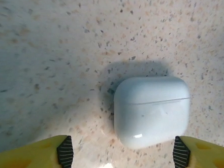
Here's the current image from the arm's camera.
Find the distance between the white case seen at (x=151, y=112) and point (x=101, y=99). Answer in inches.
1.2 in
What's the distance to the white case seen at (x=151, y=112) from the camera position, in inches?
4.6 in
How far off is point (x=146, y=85) from whoever took this picture, in inches?
4.6 in
